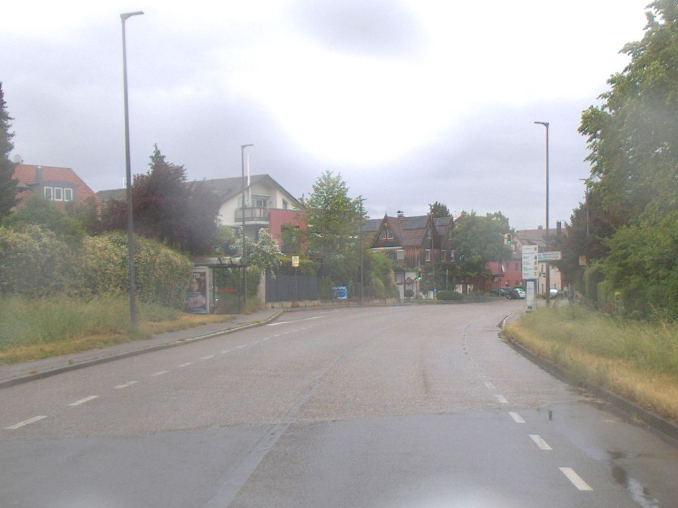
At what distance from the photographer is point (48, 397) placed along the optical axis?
13.5 m

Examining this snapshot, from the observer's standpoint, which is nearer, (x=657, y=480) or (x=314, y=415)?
(x=657, y=480)

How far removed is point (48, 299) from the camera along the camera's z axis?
98.7 ft

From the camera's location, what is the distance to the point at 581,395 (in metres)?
14.3

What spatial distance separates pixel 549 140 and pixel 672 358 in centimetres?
2787

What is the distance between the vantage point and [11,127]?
62079 mm

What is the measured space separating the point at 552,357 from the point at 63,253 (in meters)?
16.7

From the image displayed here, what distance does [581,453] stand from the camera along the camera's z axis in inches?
366

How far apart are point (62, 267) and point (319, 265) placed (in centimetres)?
4229

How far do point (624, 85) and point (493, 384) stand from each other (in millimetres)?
12850

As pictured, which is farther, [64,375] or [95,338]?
[95,338]

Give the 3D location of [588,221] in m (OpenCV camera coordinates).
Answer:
(16.34, -2.05, 63.55)

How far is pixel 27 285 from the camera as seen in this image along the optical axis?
95.2ft

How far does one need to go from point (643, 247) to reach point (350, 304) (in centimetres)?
4568

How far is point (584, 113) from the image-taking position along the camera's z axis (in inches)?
1055

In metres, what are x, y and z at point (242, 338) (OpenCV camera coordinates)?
(-2.70, 2.29, 27.89)

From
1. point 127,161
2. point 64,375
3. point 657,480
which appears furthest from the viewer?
point 127,161

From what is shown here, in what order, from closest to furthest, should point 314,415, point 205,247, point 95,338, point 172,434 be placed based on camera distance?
point 172,434 < point 314,415 < point 95,338 < point 205,247

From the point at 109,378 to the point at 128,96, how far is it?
12.4 m

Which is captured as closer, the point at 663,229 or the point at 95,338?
the point at 95,338

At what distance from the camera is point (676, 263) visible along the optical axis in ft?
99.8

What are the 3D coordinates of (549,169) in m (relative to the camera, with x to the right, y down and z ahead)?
(8.87, -3.41, 41.01)

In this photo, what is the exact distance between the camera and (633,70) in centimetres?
2597
